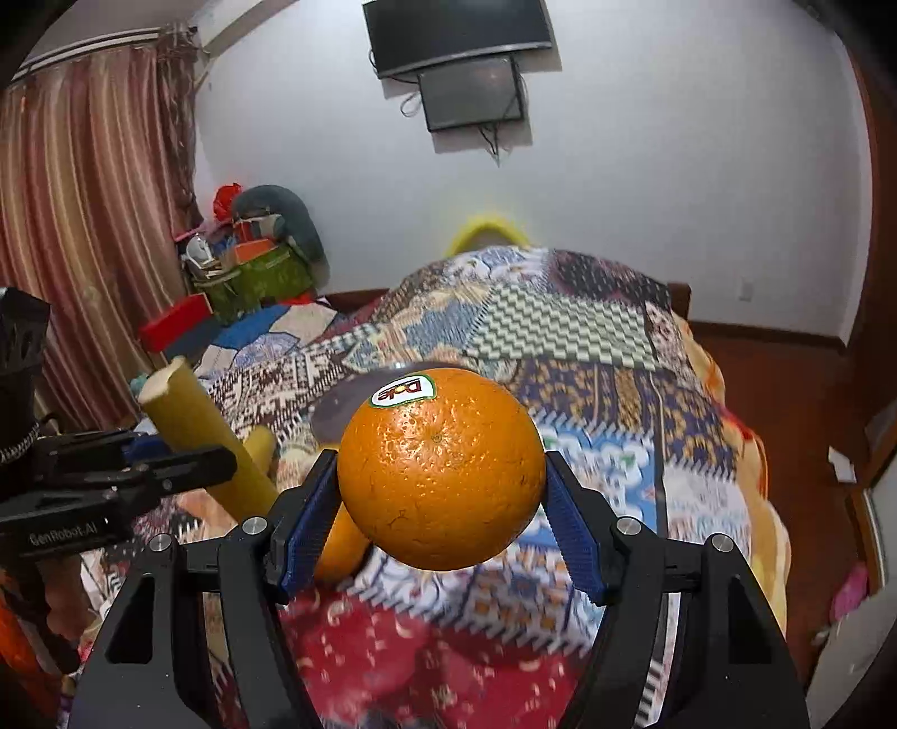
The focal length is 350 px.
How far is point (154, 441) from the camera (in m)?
0.139
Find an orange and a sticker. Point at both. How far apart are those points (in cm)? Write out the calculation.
Orange: pixel (440, 466), depth ~ 8.5 cm
Sticker: pixel (412, 388), depth ~ 10.0 cm
Gap across the image ~ 2.1 cm
Depth gap = 10.0 - 8.5 = 1.5 cm
Total distance = sqrt(gap across the image**2 + depth gap**2) = sqrt(2.1**2 + 1.5**2) = 2.6 cm
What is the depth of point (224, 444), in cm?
14.4
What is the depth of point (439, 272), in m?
0.695
